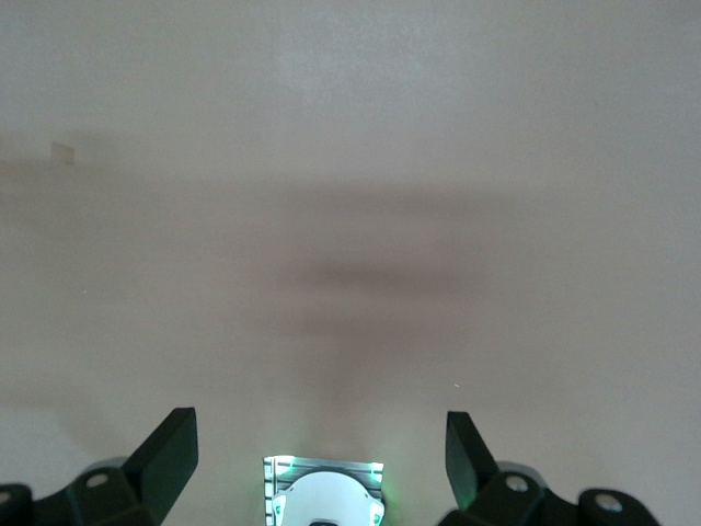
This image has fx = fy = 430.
1. Which of the two, pixel (531, 104) or pixel (527, 494), is further from the camera?
pixel (531, 104)
2. How far does pixel (317, 351) lie from the point of view of this shot in metres? Digits only.
0.625
3. Depth reading at pixel (370, 207) in metres? Digits only.
0.547
4. Report the depth value at pixel (546, 231). Give it in metres. Digits only.
0.547
5. need distance pixel (370, 207) to pixel (531, 104)
Give it in metres. Digits only.
0.226
6. From pixel (546, 231), how far is pixel (502, 270) in metres? Digits only.
0.074
